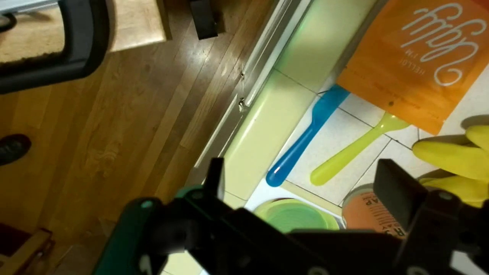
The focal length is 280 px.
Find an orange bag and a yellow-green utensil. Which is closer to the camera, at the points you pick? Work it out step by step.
Orange bag: pixel (420, 59), depth: about 26.3 cm
Yellow-green utensil: pixel (391, 123), depth: about 32.1 cm
Compare the depths: 26.3 < 32.1
Answer: orange bag
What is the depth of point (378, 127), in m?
0.326
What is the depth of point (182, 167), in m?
1.354
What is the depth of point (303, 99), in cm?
30.7
